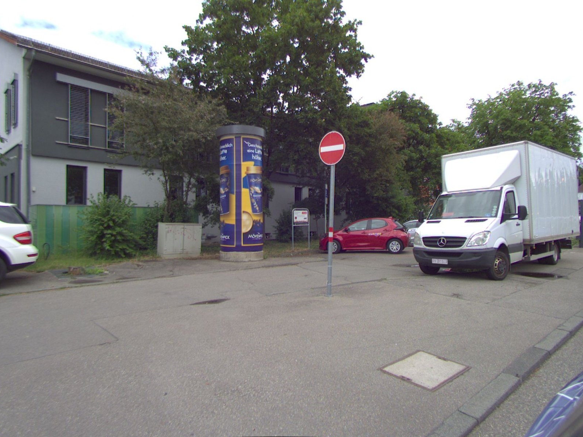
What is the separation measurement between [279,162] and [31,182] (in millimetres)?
10599

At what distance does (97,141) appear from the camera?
1552 cm

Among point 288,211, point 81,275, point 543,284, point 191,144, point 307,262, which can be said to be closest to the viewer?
point 543,284

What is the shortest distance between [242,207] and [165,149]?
9.40ft

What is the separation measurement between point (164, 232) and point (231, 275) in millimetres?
4256

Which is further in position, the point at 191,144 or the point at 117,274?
the point at 191,144

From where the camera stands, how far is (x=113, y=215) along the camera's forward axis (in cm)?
1146

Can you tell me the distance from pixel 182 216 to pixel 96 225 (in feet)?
10.9

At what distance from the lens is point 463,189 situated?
32.6 feet

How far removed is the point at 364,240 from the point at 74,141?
13328 mm

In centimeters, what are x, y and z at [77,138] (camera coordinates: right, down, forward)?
(-930, -336, 1536)

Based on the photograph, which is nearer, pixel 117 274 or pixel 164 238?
pixel 117 274

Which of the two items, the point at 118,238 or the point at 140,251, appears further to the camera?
the point at 140,251

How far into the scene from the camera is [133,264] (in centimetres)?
1021

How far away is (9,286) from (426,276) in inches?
358

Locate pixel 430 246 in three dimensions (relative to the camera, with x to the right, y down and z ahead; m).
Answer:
(3.43, 0.66, 9.05)

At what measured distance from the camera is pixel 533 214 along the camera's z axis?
9.54 meters

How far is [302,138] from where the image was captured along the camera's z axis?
50.6ft

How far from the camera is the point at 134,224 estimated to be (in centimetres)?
1411

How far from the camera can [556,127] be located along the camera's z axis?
42.1m

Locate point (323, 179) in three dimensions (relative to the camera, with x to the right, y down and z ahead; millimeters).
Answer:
(1840, -2205, 21325)

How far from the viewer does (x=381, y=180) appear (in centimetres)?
2142

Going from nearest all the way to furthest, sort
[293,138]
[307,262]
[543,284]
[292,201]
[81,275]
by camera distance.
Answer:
[543,284], [81,275], [307,262], [293,138], [292,201]
